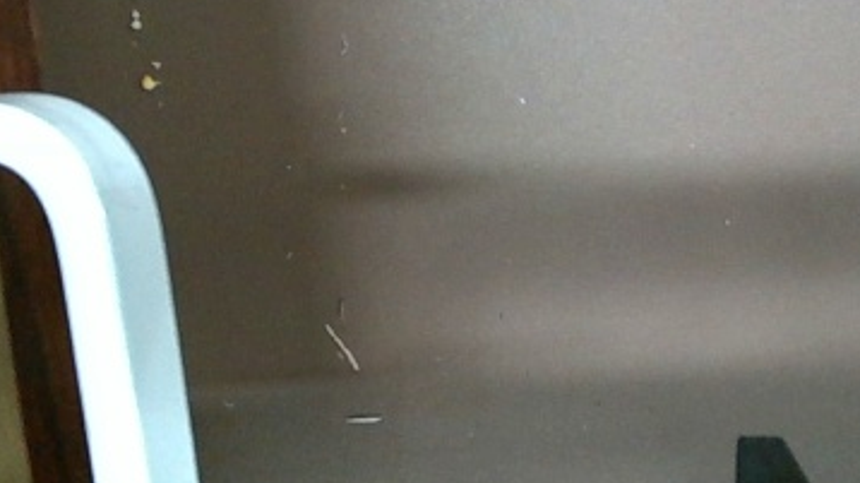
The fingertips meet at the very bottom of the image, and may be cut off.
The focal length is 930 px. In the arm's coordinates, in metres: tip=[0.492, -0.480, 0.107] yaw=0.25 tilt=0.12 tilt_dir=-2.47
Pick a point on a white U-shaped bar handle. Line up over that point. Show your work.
White U-shaped bar handle: at (63, 147)
Spot straight below the gripper: (530, 259)
Error right in the image ≈ -0.038 m
Error up in the image ≈ 0.064 m
Image right, in the arm's axes = (cos(yaw), sin(yaw)) = (cos(0.25), sin(0.25)) = (0.969, 0.247)
Image up, in the arm's axes = (-sin(yaw), cos(yaw)) = (-0.247, 0.969)
Move = error right · image right + error up · image up = -0.038 · (0.969, 0.247) + 0.064 · (-0.247, 0.969) = (-0.053, 0.053) m
Target = tip + move = (0.492, -0.480) + (-0.053, 0.053) = (0.439, -0.427) m
Distance to move = √((-0.053)² + 0.053²) = 0.075 m
Already lined up (within 0.02 m)? 0.075 ≥ 0.02, so no
